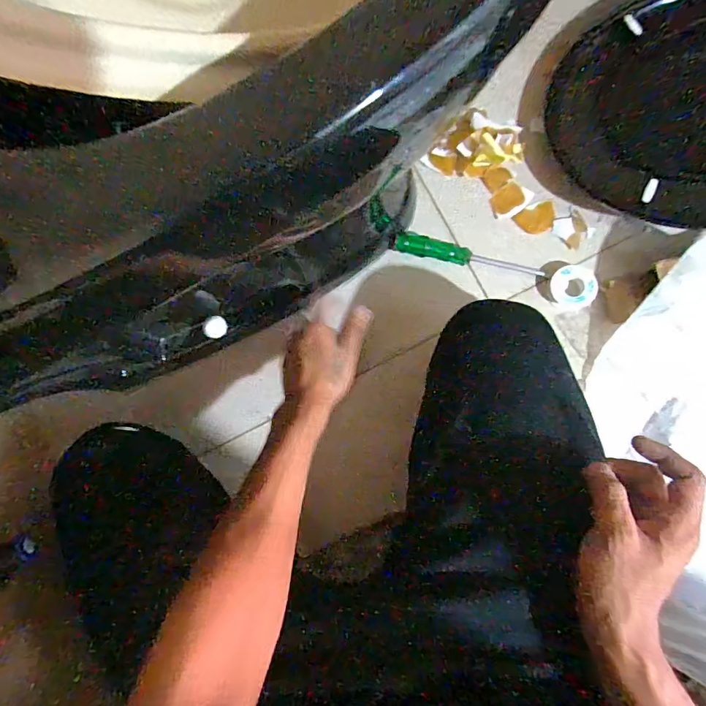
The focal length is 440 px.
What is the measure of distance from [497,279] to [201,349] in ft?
1.224

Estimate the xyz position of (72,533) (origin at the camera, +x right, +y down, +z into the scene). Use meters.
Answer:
(-0.275, 0.177, 0.433)

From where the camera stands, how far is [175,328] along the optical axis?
0.509 meters

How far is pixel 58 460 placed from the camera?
437 millimetres

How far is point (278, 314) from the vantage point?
0.554 meters

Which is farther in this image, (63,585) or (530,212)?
(530,212)

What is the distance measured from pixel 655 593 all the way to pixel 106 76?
42.1cm

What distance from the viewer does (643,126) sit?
504 millimetres

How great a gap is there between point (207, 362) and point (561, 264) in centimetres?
45.0

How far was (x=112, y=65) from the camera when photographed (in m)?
0.187

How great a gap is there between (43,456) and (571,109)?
2.315 ft

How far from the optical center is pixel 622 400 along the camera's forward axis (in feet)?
1.711

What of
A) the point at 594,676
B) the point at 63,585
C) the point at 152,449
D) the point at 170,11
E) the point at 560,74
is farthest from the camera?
the point at 560,74

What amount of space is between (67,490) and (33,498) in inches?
1.11

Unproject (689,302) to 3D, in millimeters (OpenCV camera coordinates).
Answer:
(368, -55, 483)

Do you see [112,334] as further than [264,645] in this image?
Yes

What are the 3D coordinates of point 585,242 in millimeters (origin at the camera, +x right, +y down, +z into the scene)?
(285, -136, 543)

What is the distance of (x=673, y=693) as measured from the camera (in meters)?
0.277

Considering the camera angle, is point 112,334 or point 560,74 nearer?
point 112,334

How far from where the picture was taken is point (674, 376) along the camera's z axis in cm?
51.5

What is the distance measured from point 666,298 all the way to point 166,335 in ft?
1.829

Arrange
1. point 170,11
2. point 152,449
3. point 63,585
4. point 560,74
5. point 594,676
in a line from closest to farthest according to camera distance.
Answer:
point 170,11
point 594,676
point 63,585
point 152,449
point 560,74

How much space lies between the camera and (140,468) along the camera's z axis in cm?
48.2
